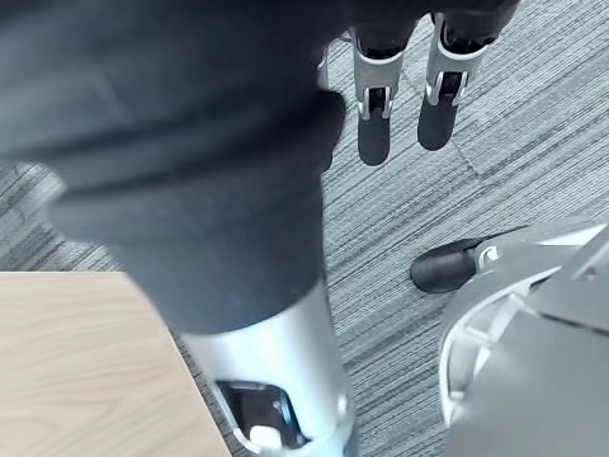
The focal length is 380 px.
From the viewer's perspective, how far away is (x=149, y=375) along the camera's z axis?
1.973ft

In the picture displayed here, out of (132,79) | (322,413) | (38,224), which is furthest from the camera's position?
(38,224)

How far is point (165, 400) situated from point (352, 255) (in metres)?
0.372

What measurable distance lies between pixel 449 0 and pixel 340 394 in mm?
81

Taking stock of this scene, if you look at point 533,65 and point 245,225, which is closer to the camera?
point 245,225

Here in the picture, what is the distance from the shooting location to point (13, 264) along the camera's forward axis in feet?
2.793

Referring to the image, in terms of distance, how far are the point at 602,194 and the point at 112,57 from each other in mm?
634

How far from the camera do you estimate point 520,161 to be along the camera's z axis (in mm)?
549

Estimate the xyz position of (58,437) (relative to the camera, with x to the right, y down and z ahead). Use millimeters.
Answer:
(-279, 237, 433)

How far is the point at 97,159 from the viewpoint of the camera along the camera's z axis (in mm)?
46

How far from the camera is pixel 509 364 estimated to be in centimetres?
10.2

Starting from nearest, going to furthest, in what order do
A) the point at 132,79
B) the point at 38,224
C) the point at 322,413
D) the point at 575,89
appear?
the point at 132,79
the point at 322,413
the point at 575,89
the point at 38,224

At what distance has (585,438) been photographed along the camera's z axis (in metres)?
0.069

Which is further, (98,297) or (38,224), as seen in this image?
(38,224)

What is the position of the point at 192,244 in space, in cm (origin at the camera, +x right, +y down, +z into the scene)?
(-1.4, 0.2, 4.8)

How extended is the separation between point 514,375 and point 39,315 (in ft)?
1.889

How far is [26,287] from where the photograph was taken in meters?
0.515

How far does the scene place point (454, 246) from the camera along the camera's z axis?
0.524 meters

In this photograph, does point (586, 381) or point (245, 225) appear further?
point (586, 381)

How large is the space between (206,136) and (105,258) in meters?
0.825

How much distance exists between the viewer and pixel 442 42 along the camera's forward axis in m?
0.144

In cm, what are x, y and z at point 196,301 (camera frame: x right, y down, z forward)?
(-1.5, 1.0, 5.2)

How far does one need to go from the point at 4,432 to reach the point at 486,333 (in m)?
0.478
